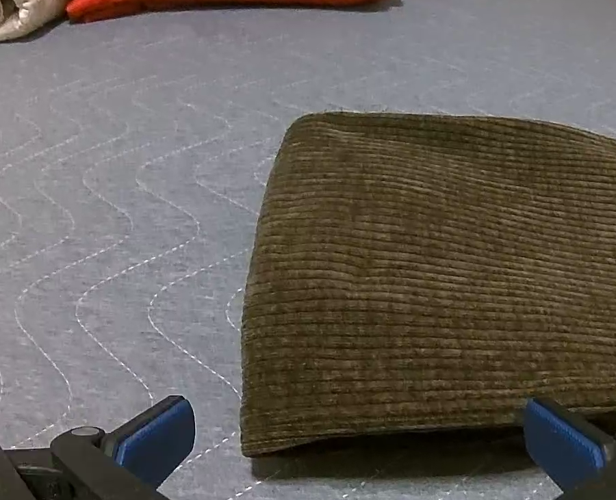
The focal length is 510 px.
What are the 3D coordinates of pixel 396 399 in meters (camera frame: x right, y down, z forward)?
(0.036, 0.062, 0.204)

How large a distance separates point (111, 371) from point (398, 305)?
0.559ft

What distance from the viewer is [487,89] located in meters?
0.554

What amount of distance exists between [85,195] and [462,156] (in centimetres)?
30.1

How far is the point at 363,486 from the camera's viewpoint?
0.226 metres

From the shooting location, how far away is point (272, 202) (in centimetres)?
29.9

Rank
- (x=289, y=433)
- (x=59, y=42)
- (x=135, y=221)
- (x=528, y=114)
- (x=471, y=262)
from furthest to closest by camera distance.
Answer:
(x=59, y=42), (x=528, y=114), (x=135, y=221), (x=471, y=262), (x=289, y=433)

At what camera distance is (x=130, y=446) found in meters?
0.103

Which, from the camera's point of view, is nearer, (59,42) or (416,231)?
(416,231)

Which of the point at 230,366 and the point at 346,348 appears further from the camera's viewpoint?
the point at 230,366

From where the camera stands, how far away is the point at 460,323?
22.8 centimetres

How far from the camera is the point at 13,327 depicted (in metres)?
0.299

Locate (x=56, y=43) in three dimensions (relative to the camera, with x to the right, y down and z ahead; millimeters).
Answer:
(-405, -329, 692)

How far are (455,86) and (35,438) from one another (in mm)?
535

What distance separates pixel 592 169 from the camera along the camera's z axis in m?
0.319

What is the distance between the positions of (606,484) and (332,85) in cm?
52.7

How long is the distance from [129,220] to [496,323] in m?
0.278

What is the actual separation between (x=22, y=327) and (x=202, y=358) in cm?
13.2

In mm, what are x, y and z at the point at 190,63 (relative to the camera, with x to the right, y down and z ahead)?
(-149, -231, 595)

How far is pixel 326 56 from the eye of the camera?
609mm

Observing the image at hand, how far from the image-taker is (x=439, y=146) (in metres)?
0.338

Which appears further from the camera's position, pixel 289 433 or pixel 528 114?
pixel 528 114

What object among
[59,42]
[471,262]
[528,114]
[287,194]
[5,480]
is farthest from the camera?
[59,42]
